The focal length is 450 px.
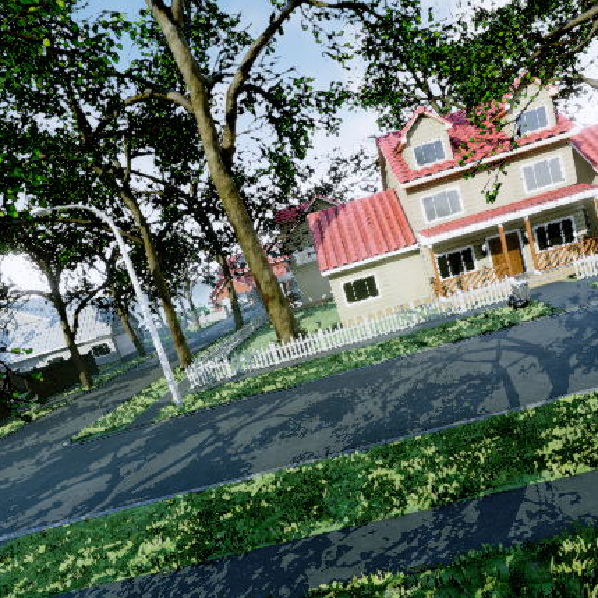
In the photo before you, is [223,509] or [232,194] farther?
[232,194]

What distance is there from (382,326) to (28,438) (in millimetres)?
18037

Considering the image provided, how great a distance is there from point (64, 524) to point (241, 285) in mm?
66141

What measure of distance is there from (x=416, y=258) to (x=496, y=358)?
11978mm

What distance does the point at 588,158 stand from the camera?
23.6 meters

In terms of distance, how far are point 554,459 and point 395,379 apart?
22.7 feet

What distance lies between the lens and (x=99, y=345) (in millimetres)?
45836

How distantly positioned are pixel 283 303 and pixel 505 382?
1283 centimetres

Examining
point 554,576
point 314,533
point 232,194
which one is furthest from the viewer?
point 232,194

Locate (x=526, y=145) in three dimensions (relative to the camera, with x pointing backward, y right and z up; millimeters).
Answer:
(-21410, 10813, 7181)

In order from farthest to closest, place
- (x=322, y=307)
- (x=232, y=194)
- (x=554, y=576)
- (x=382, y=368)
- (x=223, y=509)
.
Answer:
(x=322, y=307) > (x=232, y=194) > (x=382, y=368) > (x=223, y=509) > (x=554, y=576)

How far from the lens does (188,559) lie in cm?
699

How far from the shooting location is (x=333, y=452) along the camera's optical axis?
967 cm

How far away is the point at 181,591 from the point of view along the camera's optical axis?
6204mm

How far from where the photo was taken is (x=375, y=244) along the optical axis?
24.0m

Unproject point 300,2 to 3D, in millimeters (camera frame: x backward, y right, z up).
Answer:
(-20375, 124, 12595)

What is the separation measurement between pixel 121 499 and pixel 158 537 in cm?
303

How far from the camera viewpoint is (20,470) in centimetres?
1622

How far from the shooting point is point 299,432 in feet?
37.5

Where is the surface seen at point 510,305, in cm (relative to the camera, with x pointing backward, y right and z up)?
(-1743, 846, -32)

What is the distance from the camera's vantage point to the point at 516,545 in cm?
488

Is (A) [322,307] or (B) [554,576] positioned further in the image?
(A) [322,307]
